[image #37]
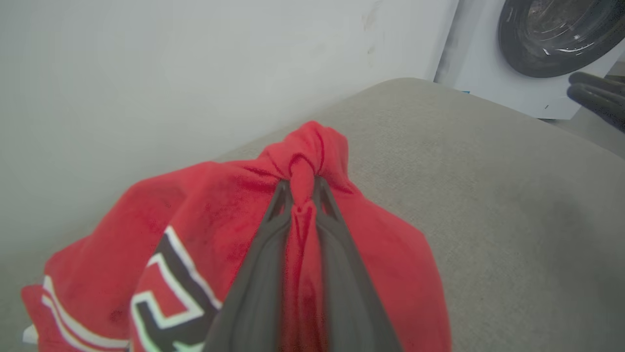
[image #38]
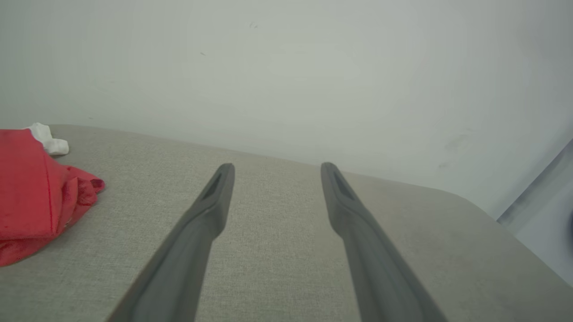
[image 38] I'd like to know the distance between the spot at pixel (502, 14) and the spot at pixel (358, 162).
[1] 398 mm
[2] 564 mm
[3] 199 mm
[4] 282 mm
[2]
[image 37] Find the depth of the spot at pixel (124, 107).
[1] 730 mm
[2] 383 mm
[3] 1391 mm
[2]
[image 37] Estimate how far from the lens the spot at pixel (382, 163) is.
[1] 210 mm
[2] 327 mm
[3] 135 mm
[2]
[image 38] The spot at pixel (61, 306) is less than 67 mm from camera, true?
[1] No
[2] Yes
[1]
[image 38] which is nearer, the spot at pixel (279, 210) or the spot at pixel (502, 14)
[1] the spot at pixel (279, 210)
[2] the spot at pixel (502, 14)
[1]
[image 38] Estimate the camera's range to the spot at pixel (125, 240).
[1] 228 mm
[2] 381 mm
[1]
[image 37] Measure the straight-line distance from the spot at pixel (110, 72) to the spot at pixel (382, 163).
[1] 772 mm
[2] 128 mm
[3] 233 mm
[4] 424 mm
[4]
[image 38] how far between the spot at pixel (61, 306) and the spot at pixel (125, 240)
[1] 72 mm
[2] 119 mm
[1]
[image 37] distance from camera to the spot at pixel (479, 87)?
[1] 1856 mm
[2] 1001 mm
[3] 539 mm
[2]
